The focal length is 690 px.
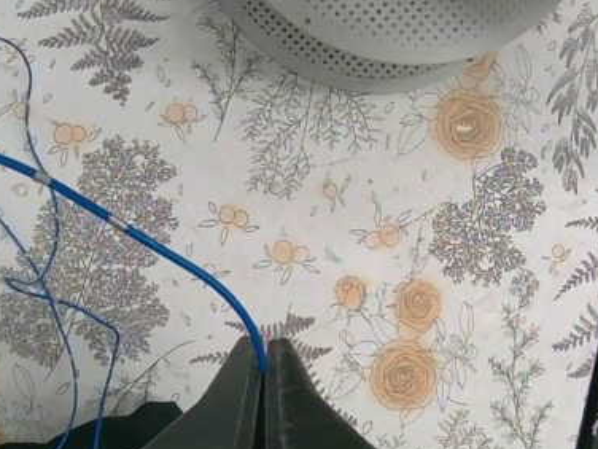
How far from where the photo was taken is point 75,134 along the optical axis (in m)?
0.362

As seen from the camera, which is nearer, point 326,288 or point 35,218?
point 35,218

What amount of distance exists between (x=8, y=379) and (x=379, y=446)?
0.207 m

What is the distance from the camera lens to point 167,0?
0.371 m

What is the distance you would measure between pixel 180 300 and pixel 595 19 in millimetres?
290

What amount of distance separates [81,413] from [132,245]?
9.4 centimetres

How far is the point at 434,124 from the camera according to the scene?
1.294 ft

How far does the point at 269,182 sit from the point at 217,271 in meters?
0.057

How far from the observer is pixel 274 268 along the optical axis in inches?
14.86

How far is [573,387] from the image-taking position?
1.327 ft

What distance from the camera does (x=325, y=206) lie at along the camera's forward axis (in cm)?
38.3

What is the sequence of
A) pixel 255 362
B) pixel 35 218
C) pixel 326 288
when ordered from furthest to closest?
pixel 326 288 > pixel 35 218 > pixel 255 362

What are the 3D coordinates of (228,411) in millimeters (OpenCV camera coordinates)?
(-10, 27, 97)

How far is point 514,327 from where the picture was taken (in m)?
0.400

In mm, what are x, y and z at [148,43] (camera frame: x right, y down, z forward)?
(-81, -96, 369)

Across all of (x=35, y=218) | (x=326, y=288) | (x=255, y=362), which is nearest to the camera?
(x=255, y=362)

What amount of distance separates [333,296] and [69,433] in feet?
0.519

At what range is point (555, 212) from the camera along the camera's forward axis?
0.405 m

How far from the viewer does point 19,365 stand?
354mm

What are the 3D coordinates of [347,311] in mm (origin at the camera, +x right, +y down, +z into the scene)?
(27, 49, 384)

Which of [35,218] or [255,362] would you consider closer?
[255,362]

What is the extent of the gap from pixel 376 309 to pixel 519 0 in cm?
17.4
